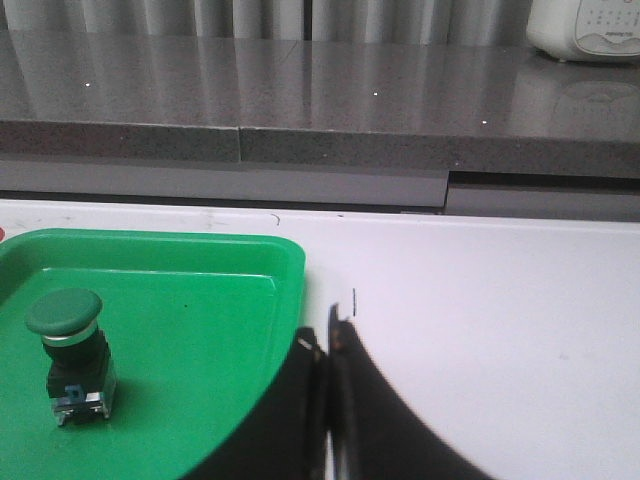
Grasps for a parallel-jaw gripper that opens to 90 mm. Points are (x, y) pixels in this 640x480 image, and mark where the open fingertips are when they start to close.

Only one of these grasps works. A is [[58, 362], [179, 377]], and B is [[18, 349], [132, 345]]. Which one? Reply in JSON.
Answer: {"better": "B", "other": "finger_hits_object"}

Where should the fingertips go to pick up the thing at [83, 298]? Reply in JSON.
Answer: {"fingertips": [[23, 349], [125, 349]]}

